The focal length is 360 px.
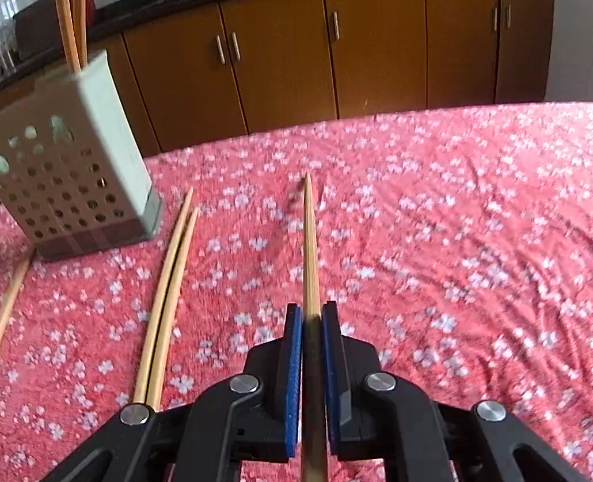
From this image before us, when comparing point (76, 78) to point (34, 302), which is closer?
point (76, 78)

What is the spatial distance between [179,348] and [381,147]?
0.803 feet

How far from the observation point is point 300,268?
226 mm

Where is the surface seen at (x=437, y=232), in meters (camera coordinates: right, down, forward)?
(0.096, -0.005, 0.229)

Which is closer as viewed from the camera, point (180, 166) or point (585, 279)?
point (585, 279)

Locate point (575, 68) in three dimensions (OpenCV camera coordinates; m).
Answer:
(1.314, -0.801, 1.141)

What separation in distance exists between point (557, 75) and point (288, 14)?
1.357m

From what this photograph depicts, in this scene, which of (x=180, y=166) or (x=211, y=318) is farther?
(x=180, y=166)

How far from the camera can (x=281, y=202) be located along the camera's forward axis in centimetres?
27.7

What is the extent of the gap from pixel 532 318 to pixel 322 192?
18.1cm

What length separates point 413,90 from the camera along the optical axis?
1370 millimetres

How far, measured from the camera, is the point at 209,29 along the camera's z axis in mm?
1090

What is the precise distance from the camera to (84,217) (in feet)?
0.803

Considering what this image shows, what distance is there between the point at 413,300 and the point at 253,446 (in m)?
0.150

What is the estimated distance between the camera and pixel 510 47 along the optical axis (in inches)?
48.77

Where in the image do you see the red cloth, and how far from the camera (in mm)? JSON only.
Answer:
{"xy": [514, 266], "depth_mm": 194}

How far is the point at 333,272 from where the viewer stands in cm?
21.9

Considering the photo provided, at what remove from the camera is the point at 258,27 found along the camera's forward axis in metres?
1.115

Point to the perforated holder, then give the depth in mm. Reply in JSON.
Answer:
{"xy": [71, 174], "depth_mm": 216}
